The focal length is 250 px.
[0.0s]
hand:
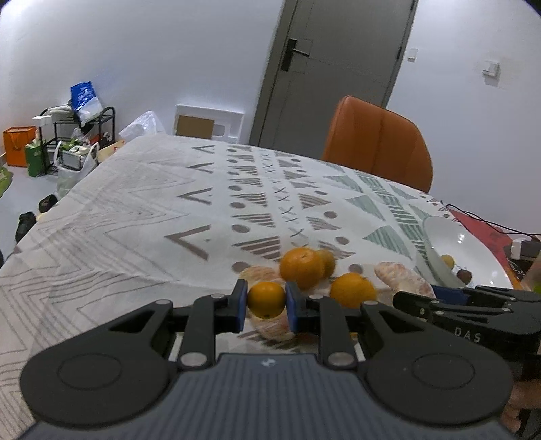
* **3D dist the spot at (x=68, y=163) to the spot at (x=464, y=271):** 72.1 in
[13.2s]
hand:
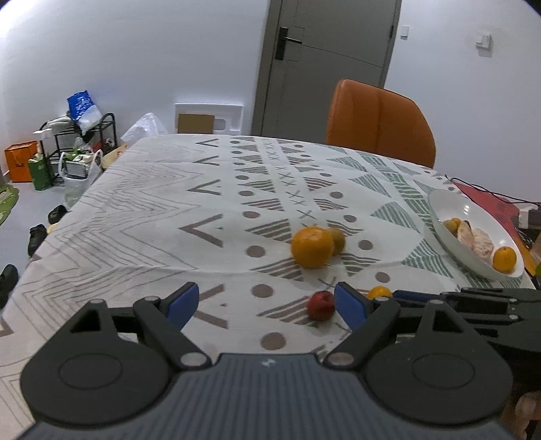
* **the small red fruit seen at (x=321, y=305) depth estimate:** 7.3 in
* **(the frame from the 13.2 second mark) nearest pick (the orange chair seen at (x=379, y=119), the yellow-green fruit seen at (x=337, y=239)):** the yellow-green fruit
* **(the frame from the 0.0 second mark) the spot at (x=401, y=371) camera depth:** 1.9 in
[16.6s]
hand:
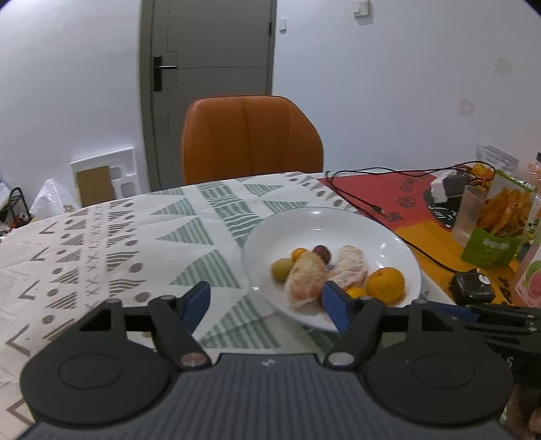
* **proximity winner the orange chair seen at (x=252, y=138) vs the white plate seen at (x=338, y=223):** the white plate
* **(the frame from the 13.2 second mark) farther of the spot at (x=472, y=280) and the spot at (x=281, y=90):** the spot at (x=281, y=90)
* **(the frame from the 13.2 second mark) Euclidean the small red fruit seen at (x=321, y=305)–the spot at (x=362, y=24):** 72.9 in
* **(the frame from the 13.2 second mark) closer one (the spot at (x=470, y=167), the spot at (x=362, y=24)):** the spot at (x=470, y=167)
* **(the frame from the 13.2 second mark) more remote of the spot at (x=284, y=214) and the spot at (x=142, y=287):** the spot at (x=284, y=214)
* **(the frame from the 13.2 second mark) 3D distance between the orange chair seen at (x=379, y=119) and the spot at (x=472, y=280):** 27.1 in
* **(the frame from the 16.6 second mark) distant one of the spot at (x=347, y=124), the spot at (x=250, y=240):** the spot at (x=347, y=124)
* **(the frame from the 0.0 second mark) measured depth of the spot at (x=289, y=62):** 53.5 in
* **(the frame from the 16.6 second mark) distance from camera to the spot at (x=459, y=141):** 23.5 in
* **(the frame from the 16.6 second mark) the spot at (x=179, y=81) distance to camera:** 51.7 in
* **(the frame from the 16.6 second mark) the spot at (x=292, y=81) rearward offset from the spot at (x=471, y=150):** 31.7 in
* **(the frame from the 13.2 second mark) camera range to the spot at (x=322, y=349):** 6.6 in
